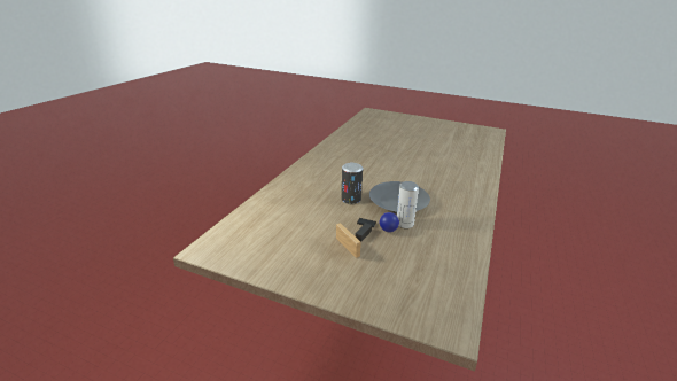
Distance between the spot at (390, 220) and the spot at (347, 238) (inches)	5.5 inches
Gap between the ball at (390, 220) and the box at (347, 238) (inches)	4.3 inches
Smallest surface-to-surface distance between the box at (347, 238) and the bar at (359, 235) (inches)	1.2 inches
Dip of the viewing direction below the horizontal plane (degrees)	30°
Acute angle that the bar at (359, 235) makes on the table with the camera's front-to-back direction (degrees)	32°
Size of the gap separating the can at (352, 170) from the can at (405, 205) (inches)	5.8 inches
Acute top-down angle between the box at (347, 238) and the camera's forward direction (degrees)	32°
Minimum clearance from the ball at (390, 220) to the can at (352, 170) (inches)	5.3 inches
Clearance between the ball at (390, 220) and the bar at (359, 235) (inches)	0.9 inches
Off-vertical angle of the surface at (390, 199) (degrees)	90°
